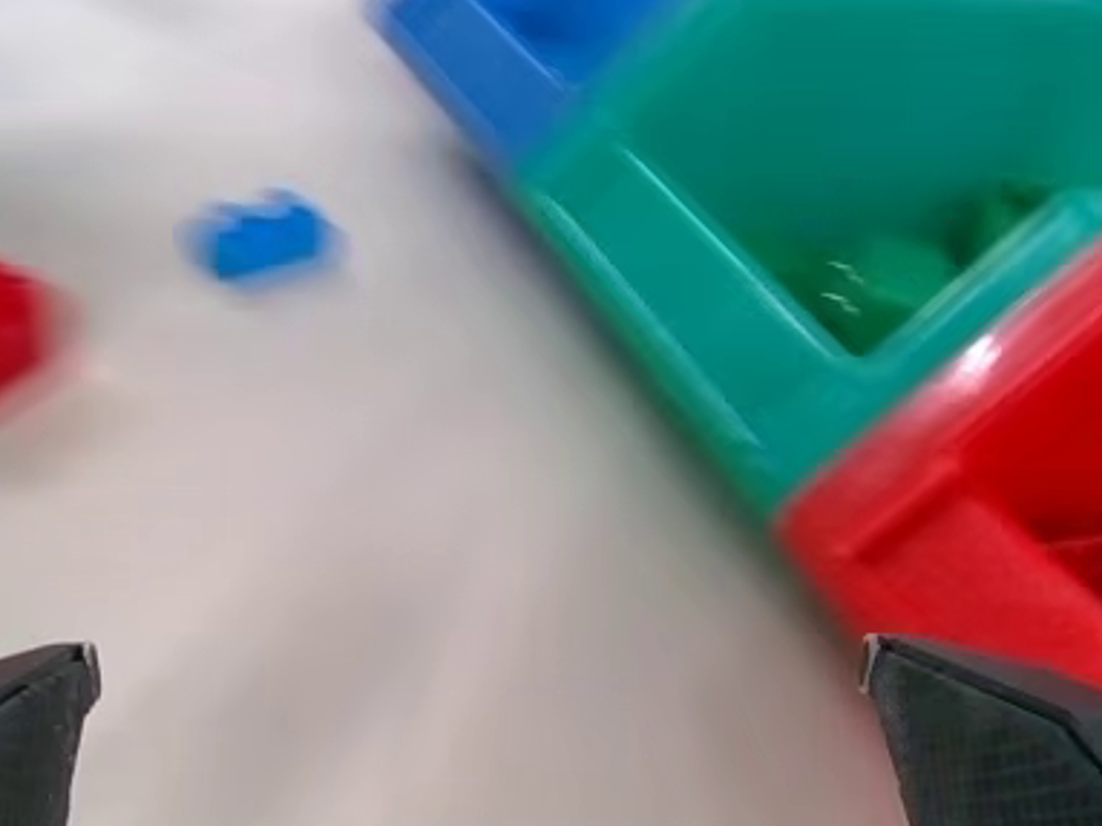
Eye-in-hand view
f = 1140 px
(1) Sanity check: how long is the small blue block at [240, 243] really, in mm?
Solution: 32
